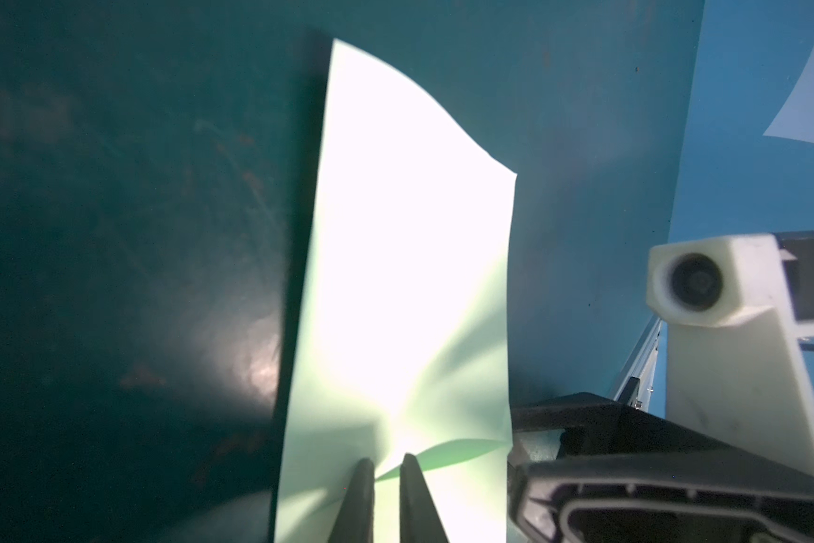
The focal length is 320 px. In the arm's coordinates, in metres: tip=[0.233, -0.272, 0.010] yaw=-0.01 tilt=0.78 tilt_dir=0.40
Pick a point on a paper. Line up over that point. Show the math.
Paper: at (404, 270)
Going straight down, the gripper lands at: (375, 452)
Gap right in the picture ≈ 0.009 m
Gap up in the picture ≈ 0.051 m
Picture right, in the arm's axes = (cos(yaw), sin(yaw)) = (cos(-0.01), sin(-0.01)) = (1.000, -0.010)
Picture up, in the arm's axes = (-sin(yaw), cos(yaw)) = (0.010, 1.000)
Move = gap right * picture right + gap up * picture up = 0.009 * (1.000, -0.010) + 0.051 * (0.010, 1.000) = (0.010, 0.051) m
Target = tip + move = (0.233, -0.272) + (0.010, 0.051) = (0.243, -0.221) m
Distance to move = sqrt(0.010^2 + 0.051^2) = 0.052 m
Lined up before moving (within 0.02 m)? 0.052 >= 0.02, so no
